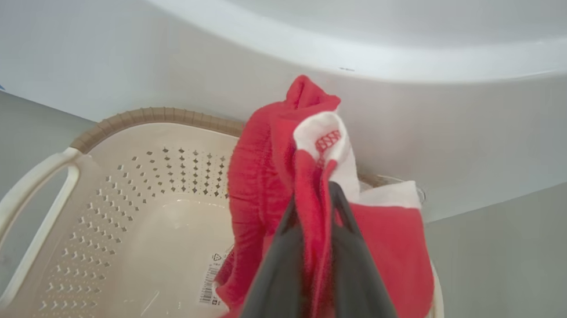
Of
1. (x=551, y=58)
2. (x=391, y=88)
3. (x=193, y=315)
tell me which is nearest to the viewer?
(x=551, y=58)

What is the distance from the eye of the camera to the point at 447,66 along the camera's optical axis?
5.78 inches

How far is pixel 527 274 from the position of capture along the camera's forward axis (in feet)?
1.545

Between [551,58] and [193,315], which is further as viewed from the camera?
[193,315]

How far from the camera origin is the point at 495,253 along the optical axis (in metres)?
0.465

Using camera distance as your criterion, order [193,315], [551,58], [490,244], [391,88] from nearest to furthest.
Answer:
1. [551,58]
2. [391,88]
3. [193,315]
4. [490,244]

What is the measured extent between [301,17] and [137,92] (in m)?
0.173

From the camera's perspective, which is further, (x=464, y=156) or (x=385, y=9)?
(x=464, y=156)

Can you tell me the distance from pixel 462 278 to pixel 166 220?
0.443m

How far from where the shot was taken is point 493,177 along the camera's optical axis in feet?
0.745

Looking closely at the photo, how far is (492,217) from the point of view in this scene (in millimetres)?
494

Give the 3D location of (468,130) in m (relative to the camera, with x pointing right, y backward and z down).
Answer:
(0.128, -0.182, -0.020)

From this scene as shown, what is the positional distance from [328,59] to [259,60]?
4.5cm

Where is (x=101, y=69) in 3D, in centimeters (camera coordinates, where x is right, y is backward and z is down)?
(-14.7, -24.0, -7.3)

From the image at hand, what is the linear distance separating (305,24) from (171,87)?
12.9cm

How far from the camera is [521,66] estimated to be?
0.130 m

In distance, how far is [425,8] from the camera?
132 mm

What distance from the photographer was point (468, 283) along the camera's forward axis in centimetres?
42.8

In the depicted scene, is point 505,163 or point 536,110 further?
point 505,163

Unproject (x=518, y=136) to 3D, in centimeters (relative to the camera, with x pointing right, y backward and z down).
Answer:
(15.9, -17.2, -1.5)

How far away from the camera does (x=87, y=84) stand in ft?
0.883

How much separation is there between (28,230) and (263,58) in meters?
0.245

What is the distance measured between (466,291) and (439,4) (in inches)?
18.20
